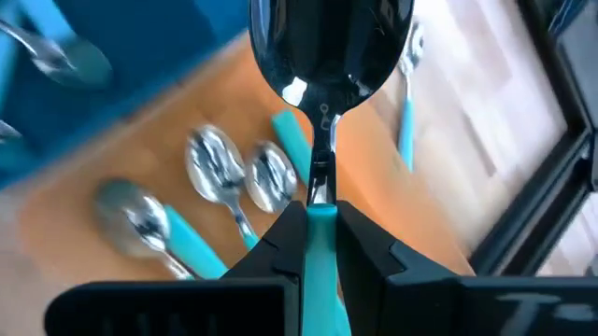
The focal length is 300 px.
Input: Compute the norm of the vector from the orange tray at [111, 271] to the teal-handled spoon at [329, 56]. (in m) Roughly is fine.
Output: 0.20m
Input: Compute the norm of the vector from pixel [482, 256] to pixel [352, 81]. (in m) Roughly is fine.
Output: 0.32m
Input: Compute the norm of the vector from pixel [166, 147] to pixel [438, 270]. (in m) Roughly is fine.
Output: 0.20m
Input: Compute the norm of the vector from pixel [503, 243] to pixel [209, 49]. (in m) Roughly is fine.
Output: 0.36m
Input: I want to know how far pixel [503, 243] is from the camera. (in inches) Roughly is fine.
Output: 13in
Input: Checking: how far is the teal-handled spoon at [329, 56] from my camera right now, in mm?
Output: 98mm
